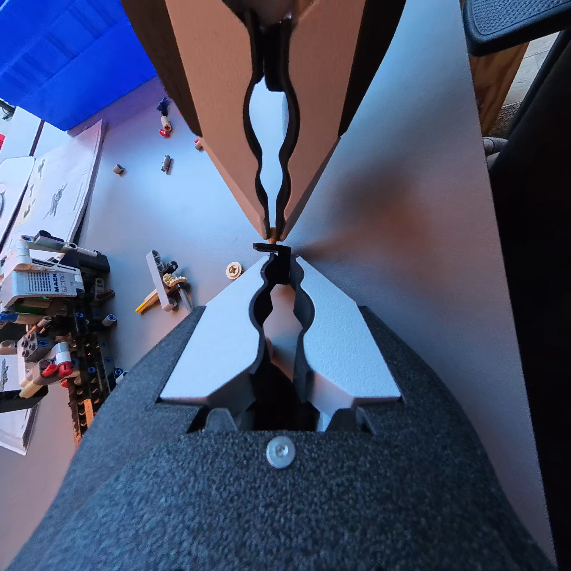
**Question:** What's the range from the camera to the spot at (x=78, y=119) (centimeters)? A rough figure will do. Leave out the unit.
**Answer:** 34

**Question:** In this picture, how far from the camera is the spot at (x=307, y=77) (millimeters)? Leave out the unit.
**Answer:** 89

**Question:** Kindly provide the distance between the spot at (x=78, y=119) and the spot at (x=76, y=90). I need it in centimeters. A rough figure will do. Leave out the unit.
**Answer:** 5

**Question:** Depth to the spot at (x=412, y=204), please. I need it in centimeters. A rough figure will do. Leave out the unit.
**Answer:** 13

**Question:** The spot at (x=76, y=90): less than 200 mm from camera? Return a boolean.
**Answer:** False

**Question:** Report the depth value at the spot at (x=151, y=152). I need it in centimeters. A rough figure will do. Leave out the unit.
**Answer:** 25

